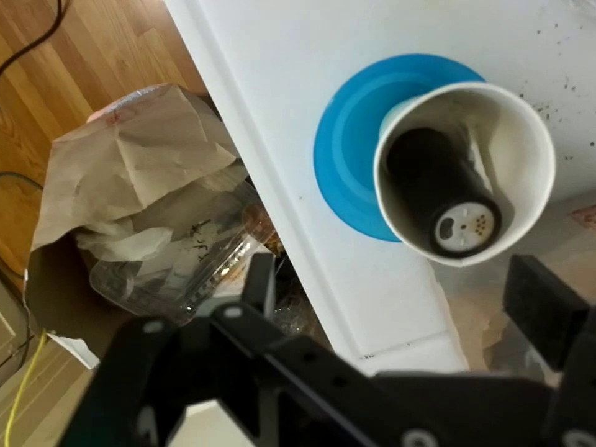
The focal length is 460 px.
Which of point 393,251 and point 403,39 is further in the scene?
point 393,251

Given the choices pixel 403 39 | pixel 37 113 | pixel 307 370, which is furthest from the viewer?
pixel 37 113

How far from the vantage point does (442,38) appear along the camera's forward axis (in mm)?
302

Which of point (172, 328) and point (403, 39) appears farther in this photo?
point (403, 39)

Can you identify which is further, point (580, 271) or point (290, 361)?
point (580, 271)

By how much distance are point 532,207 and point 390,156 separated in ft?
0.315

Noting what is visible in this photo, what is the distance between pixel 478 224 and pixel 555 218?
0.127m

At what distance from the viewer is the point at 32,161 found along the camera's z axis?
4.596ft

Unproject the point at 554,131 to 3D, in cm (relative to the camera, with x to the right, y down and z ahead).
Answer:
(18.0, -6.5, 31.8)

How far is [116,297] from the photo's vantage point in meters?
0.577

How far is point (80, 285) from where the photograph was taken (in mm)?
556

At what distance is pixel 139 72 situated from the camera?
4.224 ft

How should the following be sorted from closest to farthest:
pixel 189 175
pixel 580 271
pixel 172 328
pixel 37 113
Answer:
pixel 172 328 → pixel 580 271 → pixel 189 175 → pixel 37 113

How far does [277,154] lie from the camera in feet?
1.114

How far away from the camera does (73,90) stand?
131.9 centimetres

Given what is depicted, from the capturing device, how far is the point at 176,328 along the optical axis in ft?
0.365

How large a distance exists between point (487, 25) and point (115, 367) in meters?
0.305

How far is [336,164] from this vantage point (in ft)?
1.025

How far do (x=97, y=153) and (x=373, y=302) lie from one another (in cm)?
39.1

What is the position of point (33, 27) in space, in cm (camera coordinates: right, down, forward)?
(-72.6, -53.9, 126.6)

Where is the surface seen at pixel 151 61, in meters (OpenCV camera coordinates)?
(-0.407, -0.451, 1.273)

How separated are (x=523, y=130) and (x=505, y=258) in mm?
99

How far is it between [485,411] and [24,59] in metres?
1.539
